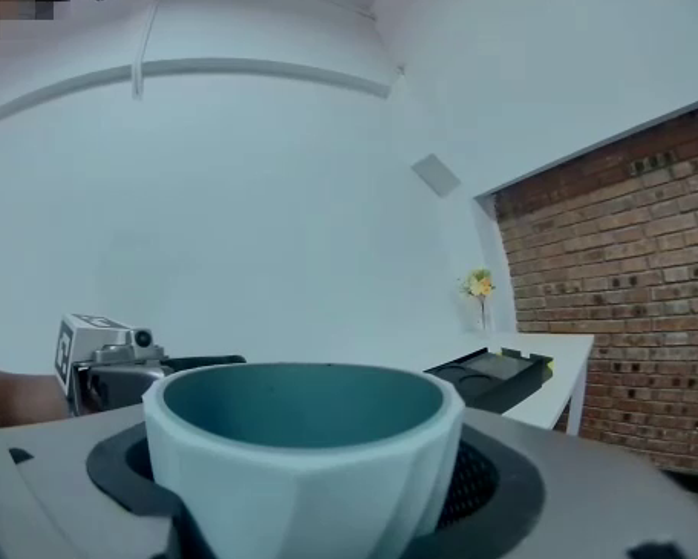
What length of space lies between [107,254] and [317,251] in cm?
65.7

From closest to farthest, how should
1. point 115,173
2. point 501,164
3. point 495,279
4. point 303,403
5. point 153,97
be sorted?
point 303,403
point 115,173
point 153,97
point 501,164
point 495,279

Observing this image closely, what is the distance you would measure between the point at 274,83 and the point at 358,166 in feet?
1.667

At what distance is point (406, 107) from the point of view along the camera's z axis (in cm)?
102.1

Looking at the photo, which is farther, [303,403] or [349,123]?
[349,123]

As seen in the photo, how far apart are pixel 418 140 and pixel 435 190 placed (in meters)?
0.254

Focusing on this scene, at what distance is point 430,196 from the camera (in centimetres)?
108.3

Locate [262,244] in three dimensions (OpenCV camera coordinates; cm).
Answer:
(-26.5, -11.0, 67.4)

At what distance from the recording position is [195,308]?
0.557m

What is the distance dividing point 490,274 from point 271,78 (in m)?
1.205

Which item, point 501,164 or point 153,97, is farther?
point 501,164

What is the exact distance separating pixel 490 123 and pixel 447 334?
955 mm

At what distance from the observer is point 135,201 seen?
490mm

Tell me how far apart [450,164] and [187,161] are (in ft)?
3.506

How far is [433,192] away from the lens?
110.2cm

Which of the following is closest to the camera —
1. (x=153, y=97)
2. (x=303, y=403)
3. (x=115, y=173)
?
(x=303, y=403)

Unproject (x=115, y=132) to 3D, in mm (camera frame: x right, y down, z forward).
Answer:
(-755, -507, 452)

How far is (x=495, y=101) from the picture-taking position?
796 mm

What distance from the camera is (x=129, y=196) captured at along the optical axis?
0.481 metres

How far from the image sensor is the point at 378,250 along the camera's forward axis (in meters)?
0.888

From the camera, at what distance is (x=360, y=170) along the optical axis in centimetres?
89.6

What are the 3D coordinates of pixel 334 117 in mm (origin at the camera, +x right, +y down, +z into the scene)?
(-41, -696, 874)
